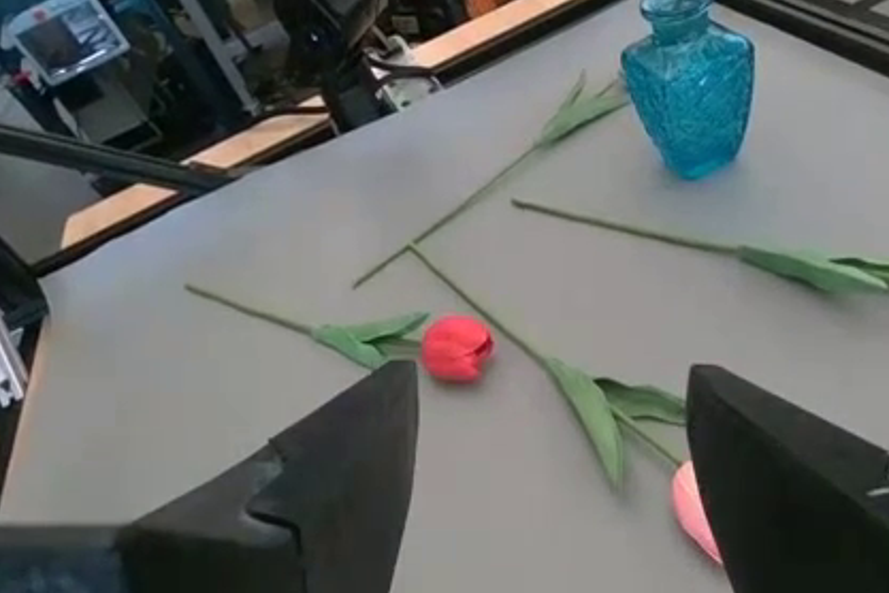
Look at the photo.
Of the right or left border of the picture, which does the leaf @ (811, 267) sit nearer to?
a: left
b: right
b: right
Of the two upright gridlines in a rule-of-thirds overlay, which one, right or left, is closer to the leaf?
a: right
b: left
a: right
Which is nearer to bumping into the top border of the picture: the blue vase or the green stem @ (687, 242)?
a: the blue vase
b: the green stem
a: the blue vase
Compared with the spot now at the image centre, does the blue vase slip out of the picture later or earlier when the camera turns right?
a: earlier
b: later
b: later
